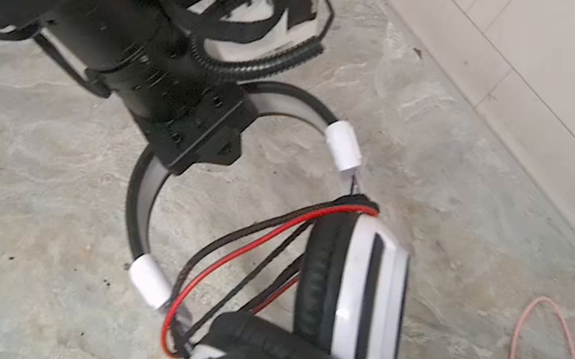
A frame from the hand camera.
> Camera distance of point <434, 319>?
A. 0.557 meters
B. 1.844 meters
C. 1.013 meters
A
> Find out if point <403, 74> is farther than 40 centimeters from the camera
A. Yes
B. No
A
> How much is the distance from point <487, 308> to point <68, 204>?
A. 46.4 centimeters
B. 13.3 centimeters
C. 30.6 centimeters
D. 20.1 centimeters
A
